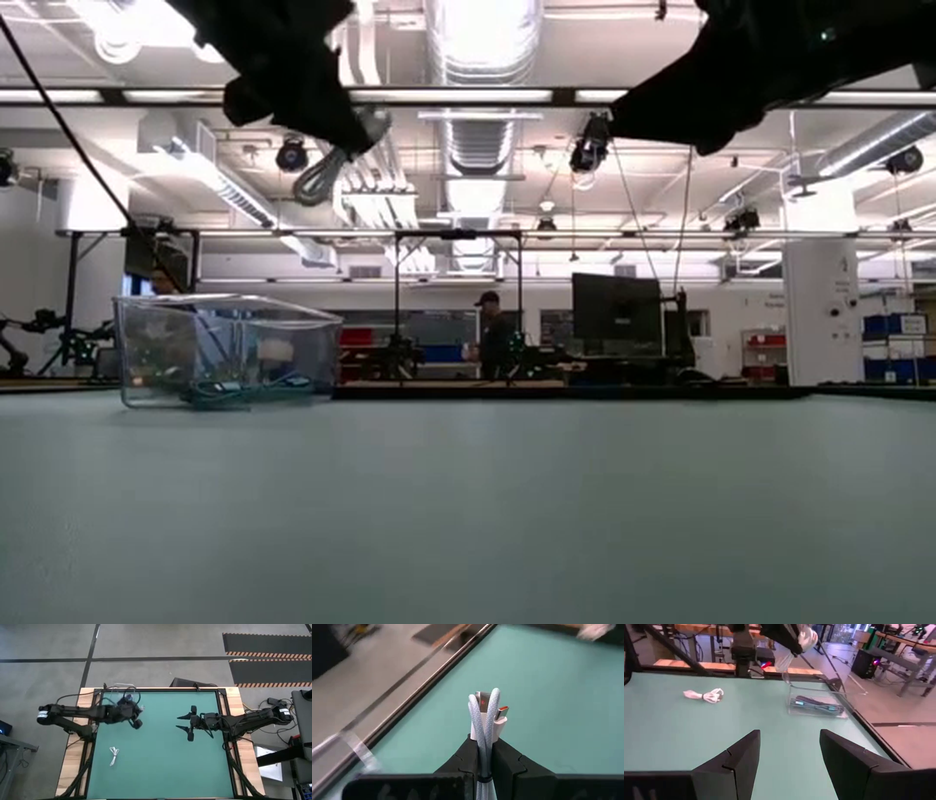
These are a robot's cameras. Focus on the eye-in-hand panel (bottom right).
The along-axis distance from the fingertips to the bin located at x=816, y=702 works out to 36 cm.
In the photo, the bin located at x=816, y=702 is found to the right of the gripper.
